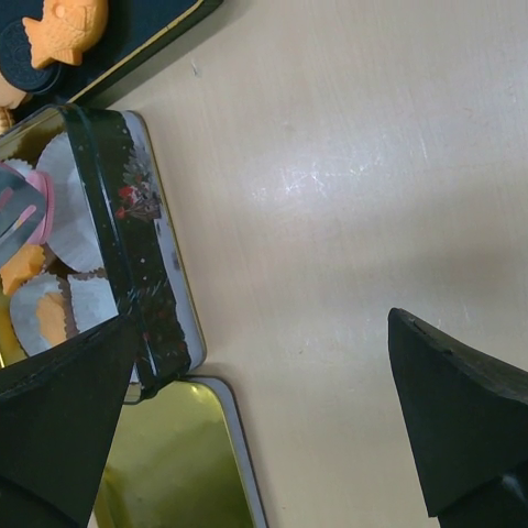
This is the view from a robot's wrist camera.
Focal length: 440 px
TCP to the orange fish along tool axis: 188 millimeters
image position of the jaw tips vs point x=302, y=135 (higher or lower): lower
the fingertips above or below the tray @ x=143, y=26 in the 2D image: below
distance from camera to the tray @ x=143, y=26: 250 millimeters
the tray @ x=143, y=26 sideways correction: 71 millimeters to the left
